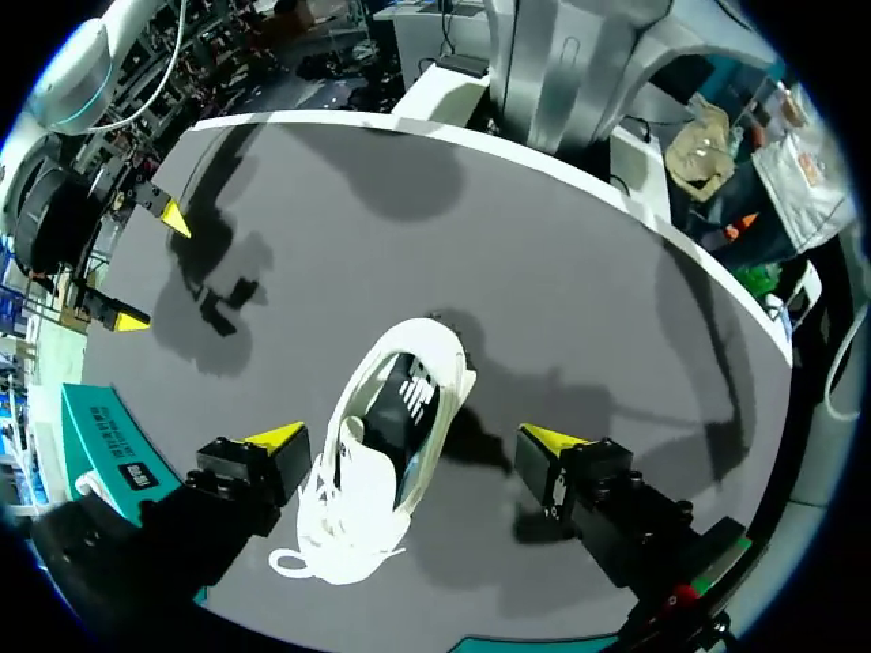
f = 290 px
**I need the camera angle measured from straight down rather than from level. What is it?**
11°

